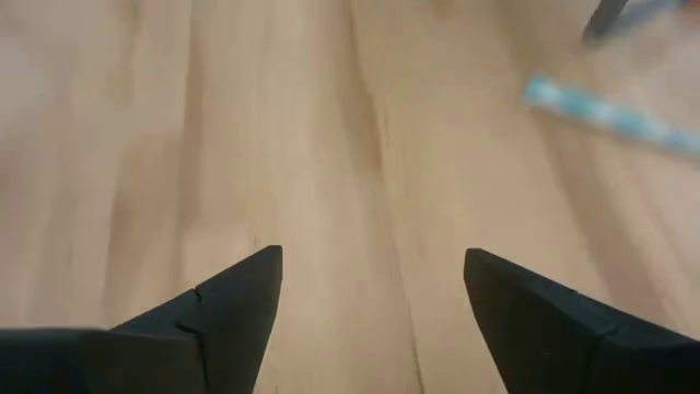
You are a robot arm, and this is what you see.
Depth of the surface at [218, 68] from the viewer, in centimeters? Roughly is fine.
29 centimeters
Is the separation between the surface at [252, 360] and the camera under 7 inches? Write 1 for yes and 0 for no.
1
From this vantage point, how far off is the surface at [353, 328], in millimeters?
201 millimeters
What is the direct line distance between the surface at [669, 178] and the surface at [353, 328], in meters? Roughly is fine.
0.22 meters
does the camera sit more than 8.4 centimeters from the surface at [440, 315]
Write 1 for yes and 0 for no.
1
